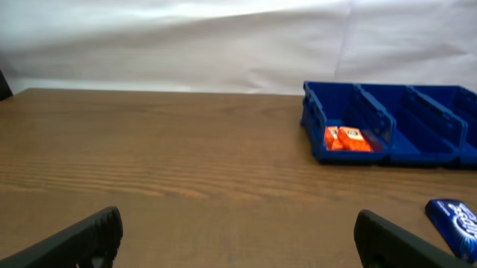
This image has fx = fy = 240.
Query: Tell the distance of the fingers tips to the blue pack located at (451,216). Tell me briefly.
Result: The blue pack located at (451,216) is 30.3 cm away.
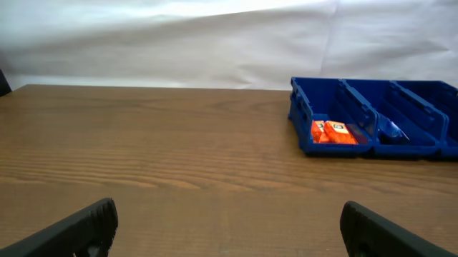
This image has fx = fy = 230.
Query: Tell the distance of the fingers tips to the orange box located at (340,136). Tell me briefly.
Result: The orange box located at (340,136) is 33.6 cm away.
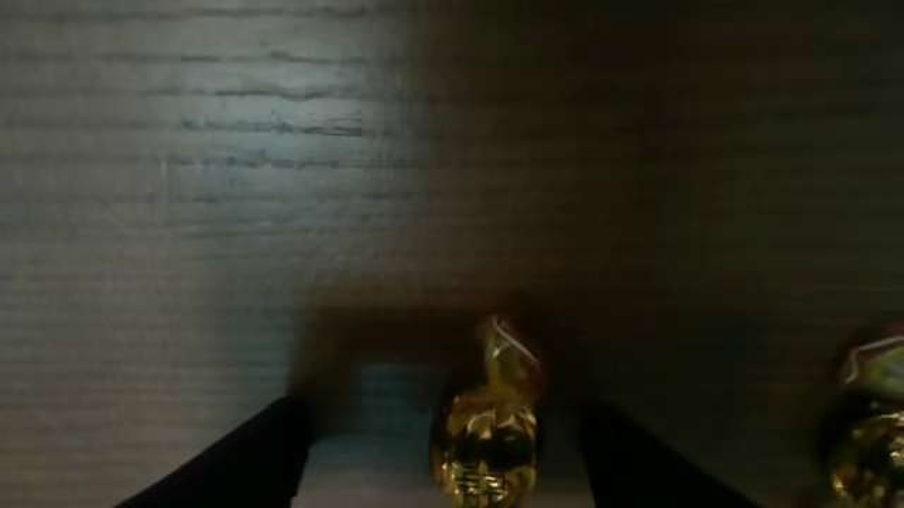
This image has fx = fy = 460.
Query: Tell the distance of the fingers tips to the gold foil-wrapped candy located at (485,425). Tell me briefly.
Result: The gold foil-wrapped candy located at (485,425) is 2.1 cm away.
